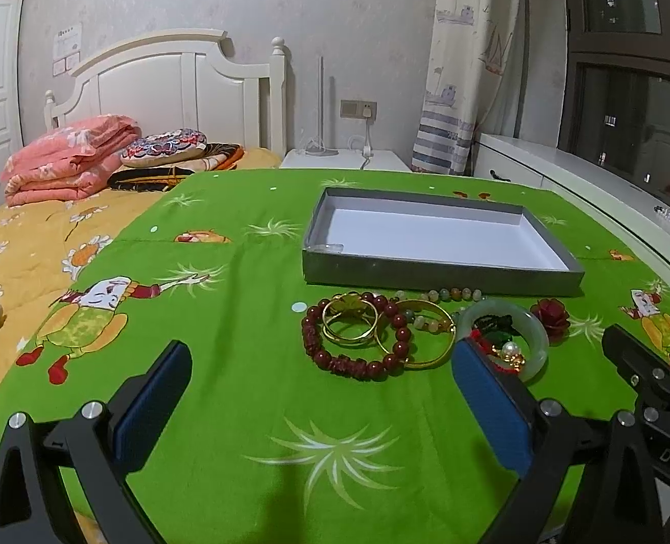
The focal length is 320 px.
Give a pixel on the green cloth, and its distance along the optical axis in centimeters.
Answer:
(246,378), 19.5 centimeters

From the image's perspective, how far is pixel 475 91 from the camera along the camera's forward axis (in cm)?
83.8

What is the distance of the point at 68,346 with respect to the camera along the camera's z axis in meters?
0.19

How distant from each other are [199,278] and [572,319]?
36.5 centimetres

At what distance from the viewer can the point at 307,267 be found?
27.3 cm

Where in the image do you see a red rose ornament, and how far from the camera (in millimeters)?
[550, 316], 219 millimeters

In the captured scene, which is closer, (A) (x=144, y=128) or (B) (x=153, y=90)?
(B) (x=153, y=90)

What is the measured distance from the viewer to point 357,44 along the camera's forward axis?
3.890 ft

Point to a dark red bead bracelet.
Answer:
(350, 365)

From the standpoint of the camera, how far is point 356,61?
1233mm

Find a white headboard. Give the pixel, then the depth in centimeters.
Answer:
(170, 87), 121.2 centimeters

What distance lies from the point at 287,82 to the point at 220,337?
4.662 feet

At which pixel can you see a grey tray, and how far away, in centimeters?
[374,270], 26.7 centimeters

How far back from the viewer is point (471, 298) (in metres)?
0.27

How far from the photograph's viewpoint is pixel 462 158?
100.1 centimetres

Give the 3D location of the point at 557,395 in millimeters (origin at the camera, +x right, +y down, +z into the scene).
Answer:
(165, 93, 177)

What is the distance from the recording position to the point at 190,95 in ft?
4.11

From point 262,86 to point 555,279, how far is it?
144.0 centimetres

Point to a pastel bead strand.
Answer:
(451, 295)

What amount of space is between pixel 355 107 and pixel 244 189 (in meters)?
1.12

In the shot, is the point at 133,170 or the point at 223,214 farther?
the point at 133,170

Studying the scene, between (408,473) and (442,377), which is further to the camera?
(442,377)

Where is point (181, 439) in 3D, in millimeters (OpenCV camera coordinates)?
(-89, 100, 151)
